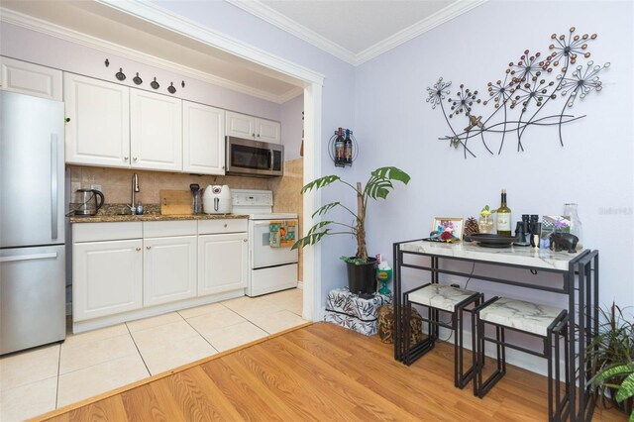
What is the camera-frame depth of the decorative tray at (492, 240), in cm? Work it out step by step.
Edge pixels: (469, 237), (515, 239)
Actual size across the line of sight ≈ 26.2 cm
Size in the image = sqrt((515 - 469)^2 + (239 - 237)^2) = 46 px
Focal length ≈ 290 px
Distance from the camera = focal length * actual size / size in the image = 290 * 26.2 / 46 = 165.2 cm
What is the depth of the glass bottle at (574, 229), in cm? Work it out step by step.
Edge pixels: (568, 202), (578, 249)
Actual size across the line of sight ≈ 27.2 cm
Size in the image = sqrt((578 - 568)^2 + (249 - 202)^2) = 48 px
Distance from the camera = focal length * actual size / size in the image = 290 * 27.2 / 48 = 164.3 cm
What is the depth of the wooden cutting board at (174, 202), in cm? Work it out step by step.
Edge pixels: (160, 202), (192, 202)
Actual size across the line of sight ≈ 36.4 cm
Size in the image = 192 - 160 = 32 px
Distance from the camera = focal length * actual size / size in the image = 290 * 36.4 / 32 = 329.9 cm
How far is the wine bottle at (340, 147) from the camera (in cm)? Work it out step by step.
Edge pixels: (340, 127), (339, 166)
Actual size across the line of sight ≈ 35.6 cm
Size in the image = sqrt((340 - 339)^2 + (166 - 127)^2) = 39 px
Distance from the camera = focal length * actual size / size in the image = 290 * 35.6 / 39 = 264.7 cm
